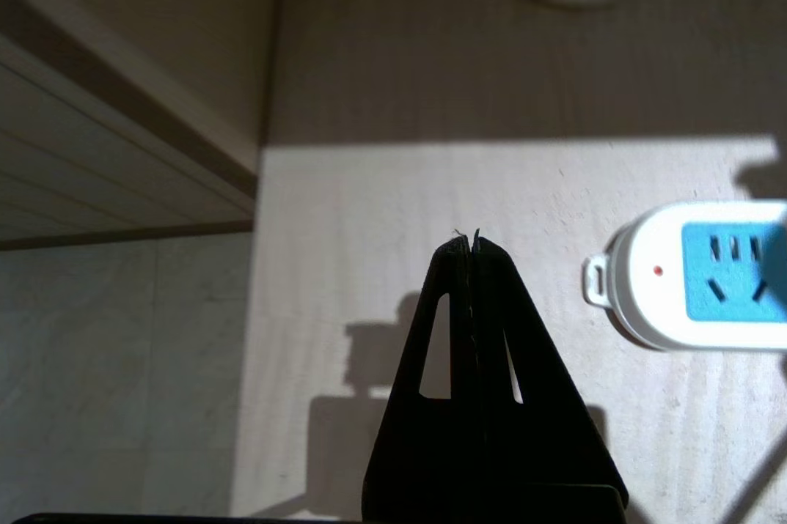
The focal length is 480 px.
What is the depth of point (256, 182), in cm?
22.8
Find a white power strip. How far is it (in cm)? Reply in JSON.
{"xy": [749, 275], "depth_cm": 16.6}
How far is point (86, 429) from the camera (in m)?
0.96
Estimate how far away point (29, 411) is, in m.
0.98
